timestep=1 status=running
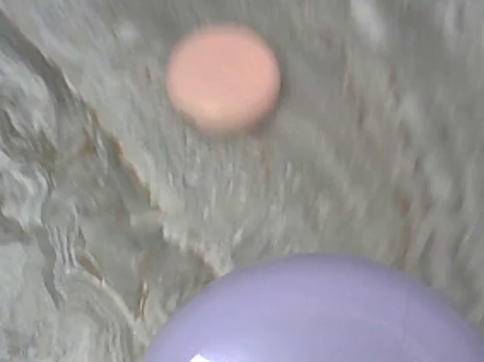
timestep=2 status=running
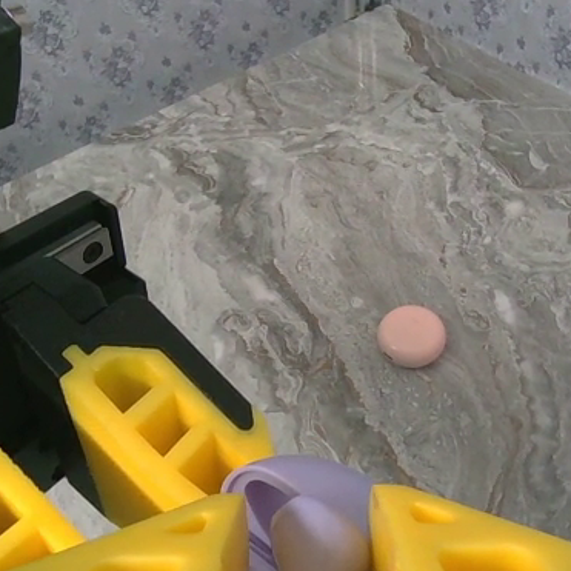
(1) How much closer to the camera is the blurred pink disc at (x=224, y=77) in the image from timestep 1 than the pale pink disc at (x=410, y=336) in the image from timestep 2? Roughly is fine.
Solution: 6 inches
